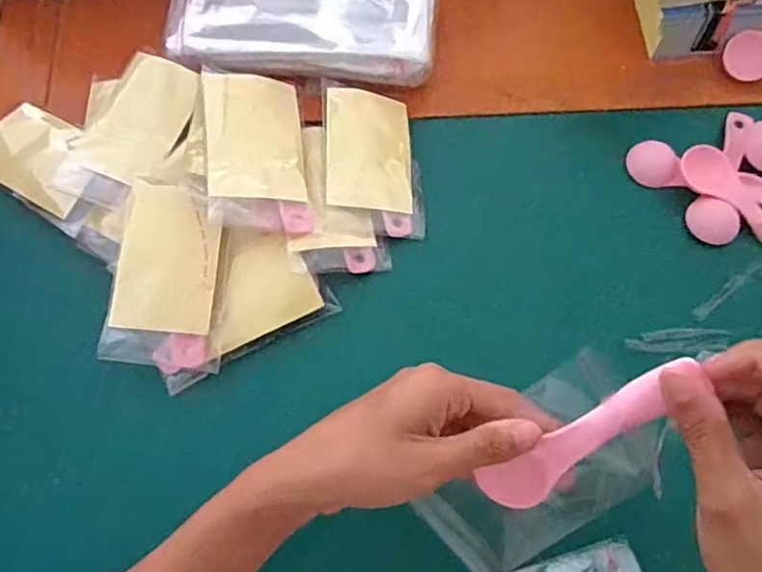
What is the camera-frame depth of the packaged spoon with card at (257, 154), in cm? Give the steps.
Opposite edges: (253, 75), (260, 229)
True size parallel to the image plane ≈ 10.2 cm
Size in the image = √((260 − 253)² + (229 − 75)²) = 154 px
Focal length ≈ 590 px
Depth = focal length × true size ÷ size in the image = 590 × 10.2 ÷ 154 = 39.1 cm
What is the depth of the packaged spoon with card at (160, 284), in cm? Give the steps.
Opposite edges: (184, 187), (147, 364)
True size parallel to the image plane ≈ 11.4 cm
Size in the image = √((184 − 147)² + (364 − 187)²) = 181 px
Depth = focal length × true size ÷ size in the image = 590 × 11.4 ÷ 181 = 37.2 cm
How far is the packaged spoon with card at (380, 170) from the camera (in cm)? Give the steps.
Opposite edges: (375, 93), (378, 232)
True size parallel to the image plane ≈ 9.9 cm
Size in the image = √((378 − 375)² + (232 − 93)²) = 139 px
Depth = focal length × true size ÷ size in the image = 590 × 9.9 ÷ 139 = 42.0 cm
